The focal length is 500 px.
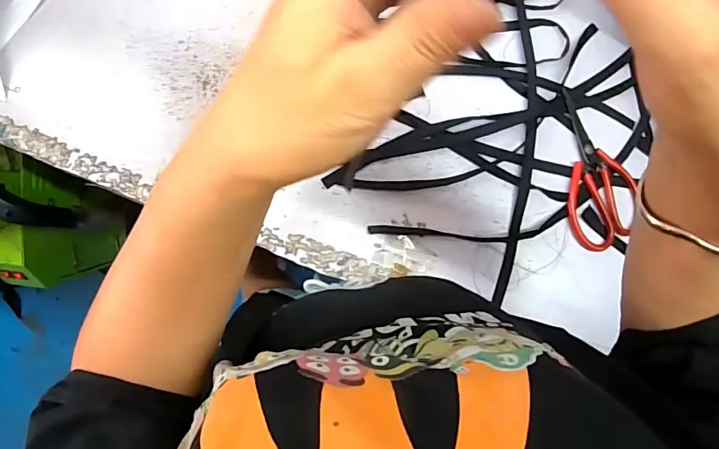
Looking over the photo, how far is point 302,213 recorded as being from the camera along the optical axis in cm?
50.6

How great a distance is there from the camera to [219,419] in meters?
0.20

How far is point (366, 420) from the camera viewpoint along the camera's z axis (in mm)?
204

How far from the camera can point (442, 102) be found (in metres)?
0.52

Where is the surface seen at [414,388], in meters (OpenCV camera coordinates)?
(0.026, 0.077, 0.227)

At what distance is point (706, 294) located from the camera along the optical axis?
221mm

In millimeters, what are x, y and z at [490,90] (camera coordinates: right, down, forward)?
(146, -149, 533)

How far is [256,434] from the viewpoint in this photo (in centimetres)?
19.7

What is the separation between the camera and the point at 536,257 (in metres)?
0.53

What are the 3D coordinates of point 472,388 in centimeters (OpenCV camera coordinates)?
(5.1, 7.5, 21.7)

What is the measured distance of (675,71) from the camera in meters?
0.10

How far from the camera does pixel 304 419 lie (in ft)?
0.66
